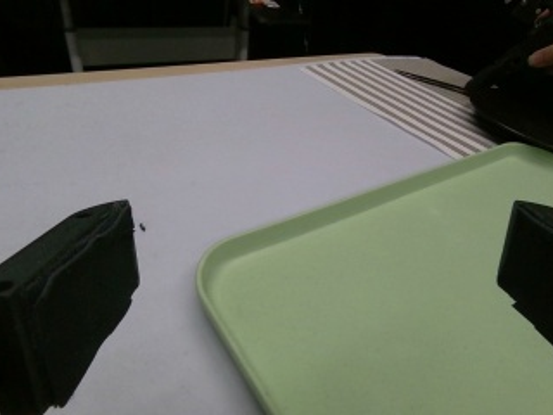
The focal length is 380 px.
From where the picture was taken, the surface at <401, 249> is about 9.7 in away.
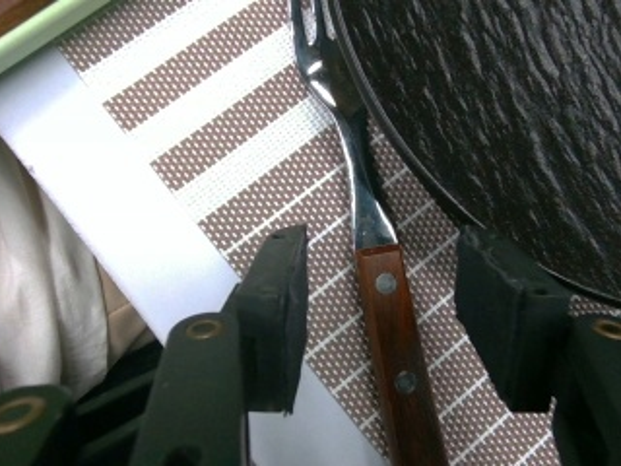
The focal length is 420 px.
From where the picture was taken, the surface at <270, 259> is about 3.3 in away.
